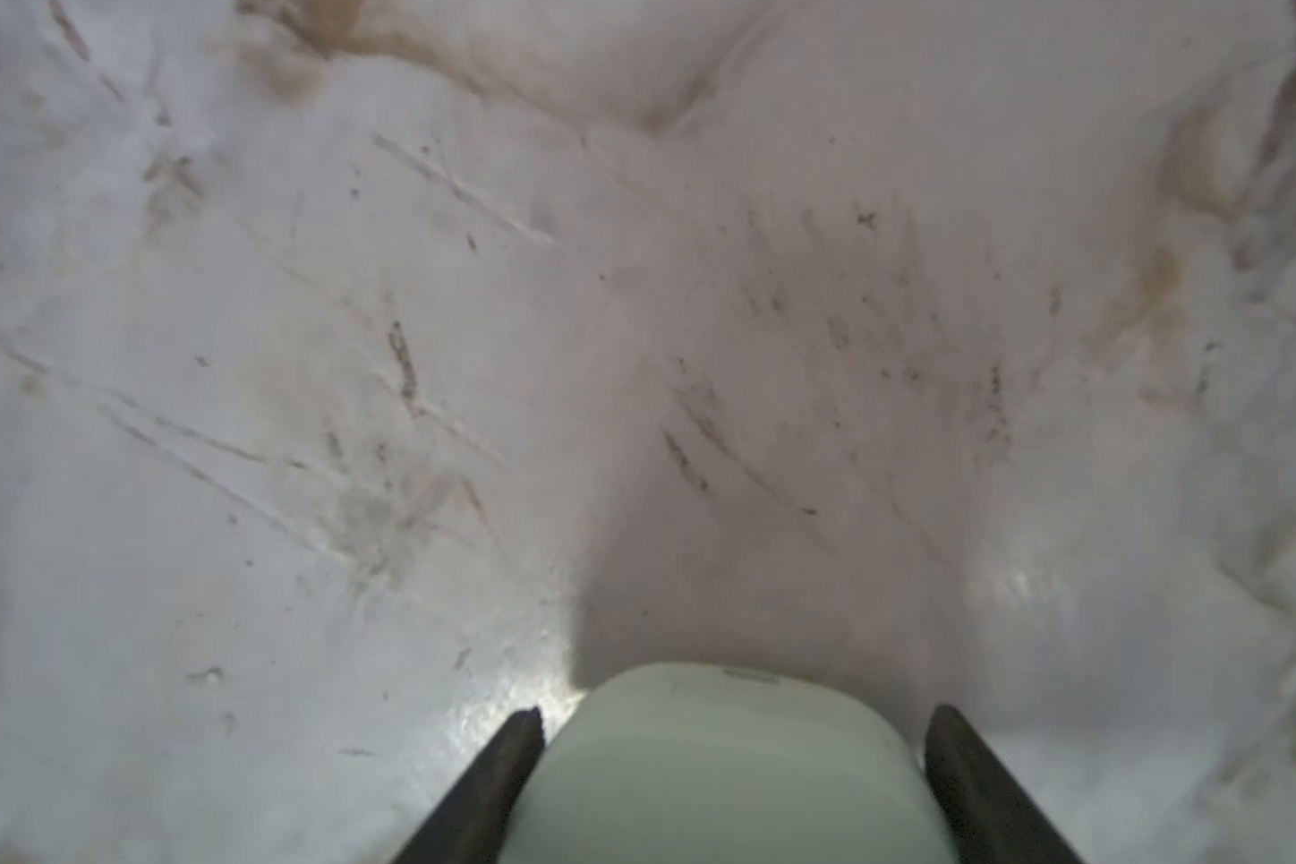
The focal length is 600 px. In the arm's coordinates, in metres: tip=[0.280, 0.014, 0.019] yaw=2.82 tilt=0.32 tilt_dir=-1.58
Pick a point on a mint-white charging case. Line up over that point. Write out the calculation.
Mint-white charging case: pixel (728, 806)
Going straight down, the gripper lands at: (739, 742)
Offset right in the picture: about 0.001 m
Offset up in the picture: about 0.010 m, after correcting for the viewing angle (in raw pixels, the point is below the landing spot)
Picture right, in the arm's axes = (cos(yaw), sin(yaw)) = (cos(2.82), sin(2.82)) = (-0.949, 0.316)
Picture up, in the arm's axes = (-sin(yaw), cos(yaw)) = (-0.316, -0.949)
Move = offset right * picture right + offset up * picture up = 0.001 * (-0.949, 0.316) + 0.010 * (-0.316, -0.949) = (-0.004, -0.009) m
New position = tip + move = (0.280, 0.014) + (-0.004, -0.009) = (0.276, 0.005) m
Distance to move = sqrt((-0.004)^2 + (-0.009)^2) = 0.010 m
Lined up before the move (within 0.02 m)? 0.010 < 0.02, so yes
